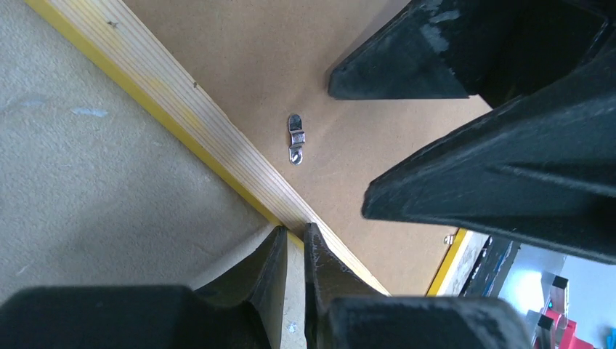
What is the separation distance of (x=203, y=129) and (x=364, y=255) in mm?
138

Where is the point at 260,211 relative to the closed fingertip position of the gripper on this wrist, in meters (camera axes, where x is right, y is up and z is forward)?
(-0.017, 0.009, 0.002)

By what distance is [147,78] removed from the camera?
3.80 inches

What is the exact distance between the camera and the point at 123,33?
8.9 centimetres

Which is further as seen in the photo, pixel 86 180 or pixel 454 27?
pixel 454 27

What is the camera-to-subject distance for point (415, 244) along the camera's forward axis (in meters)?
0.25

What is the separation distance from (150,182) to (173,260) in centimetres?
3.5

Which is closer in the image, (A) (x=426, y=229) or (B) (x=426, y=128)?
(B) (x=426, y=128)

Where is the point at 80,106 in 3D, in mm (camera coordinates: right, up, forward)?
(-74, 23, 98)

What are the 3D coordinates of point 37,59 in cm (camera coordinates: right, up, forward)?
(-8.0, 3.4, 9.0)

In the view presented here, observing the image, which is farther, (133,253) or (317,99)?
(317,99)

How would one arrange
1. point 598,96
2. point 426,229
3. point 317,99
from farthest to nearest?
point 426,229 > point 317,99 > point 598,96

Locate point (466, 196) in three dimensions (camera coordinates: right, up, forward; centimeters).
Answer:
(4.4, -0.5, 8.8)

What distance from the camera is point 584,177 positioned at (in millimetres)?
80

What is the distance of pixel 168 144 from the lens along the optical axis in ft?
0.39

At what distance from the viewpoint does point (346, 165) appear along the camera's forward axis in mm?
176

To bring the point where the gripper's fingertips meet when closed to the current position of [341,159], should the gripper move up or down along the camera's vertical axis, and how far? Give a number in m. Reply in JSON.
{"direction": "up", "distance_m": 0.035}

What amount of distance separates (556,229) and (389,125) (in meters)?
0.12

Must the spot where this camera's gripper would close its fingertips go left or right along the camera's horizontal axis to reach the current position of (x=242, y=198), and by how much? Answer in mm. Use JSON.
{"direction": "left", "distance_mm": 25}

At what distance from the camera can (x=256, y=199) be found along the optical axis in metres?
0.13

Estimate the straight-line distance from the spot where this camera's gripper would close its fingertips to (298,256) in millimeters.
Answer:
33

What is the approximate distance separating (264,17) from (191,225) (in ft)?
0.30

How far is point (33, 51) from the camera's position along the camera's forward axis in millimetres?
89

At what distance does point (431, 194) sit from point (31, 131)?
11.8 centimetres

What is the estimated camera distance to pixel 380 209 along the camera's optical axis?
0.09 meters

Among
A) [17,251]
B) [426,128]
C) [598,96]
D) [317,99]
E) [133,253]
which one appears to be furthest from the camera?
[426,128]
